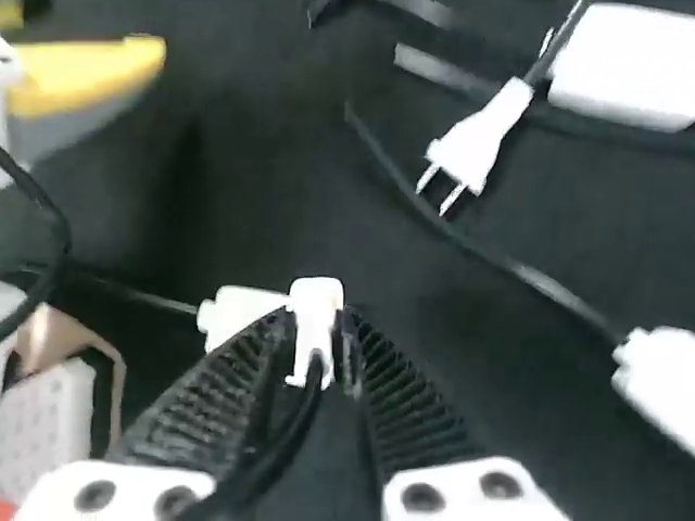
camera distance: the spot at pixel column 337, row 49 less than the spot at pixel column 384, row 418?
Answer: no
